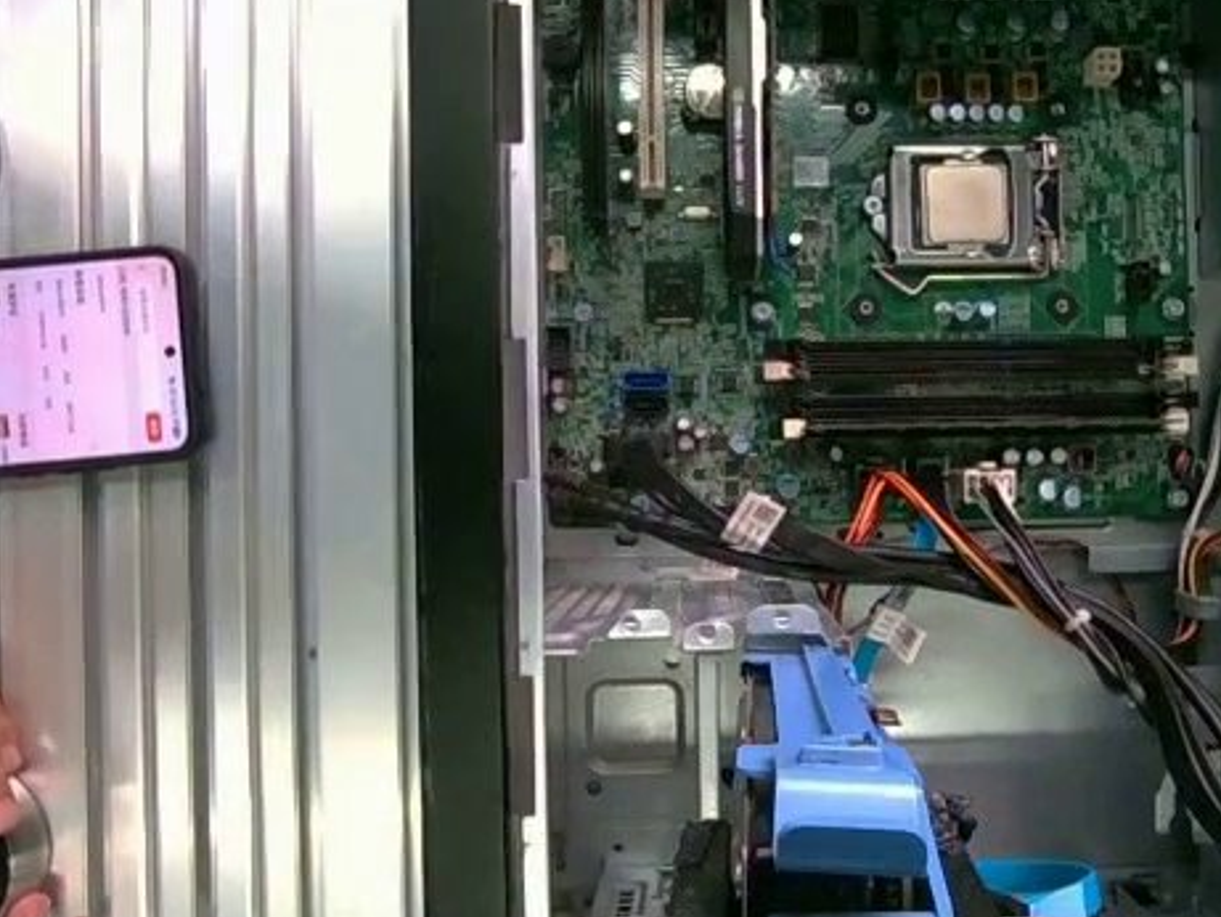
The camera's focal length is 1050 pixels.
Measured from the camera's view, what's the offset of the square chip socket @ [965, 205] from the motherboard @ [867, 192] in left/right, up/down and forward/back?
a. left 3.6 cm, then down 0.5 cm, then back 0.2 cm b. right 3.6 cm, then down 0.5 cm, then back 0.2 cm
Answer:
b
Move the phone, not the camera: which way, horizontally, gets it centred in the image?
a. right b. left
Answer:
a
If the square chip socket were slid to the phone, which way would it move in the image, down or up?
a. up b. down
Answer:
b
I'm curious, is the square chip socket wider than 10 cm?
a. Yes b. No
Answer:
b
